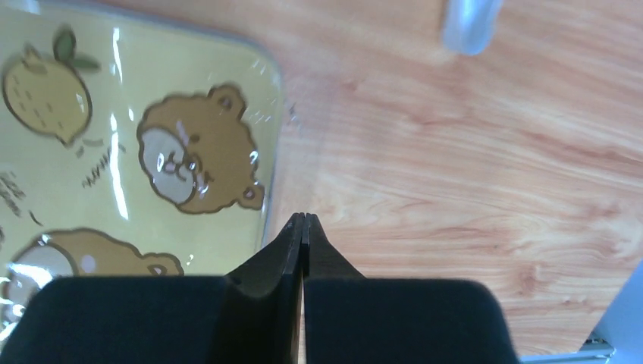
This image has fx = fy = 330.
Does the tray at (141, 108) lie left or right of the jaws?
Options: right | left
left
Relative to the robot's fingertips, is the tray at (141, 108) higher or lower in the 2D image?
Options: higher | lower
higher
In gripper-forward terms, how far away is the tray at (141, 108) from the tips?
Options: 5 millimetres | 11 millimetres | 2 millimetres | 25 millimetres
25 millimetres
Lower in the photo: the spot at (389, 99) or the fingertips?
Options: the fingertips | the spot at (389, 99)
the fingertips
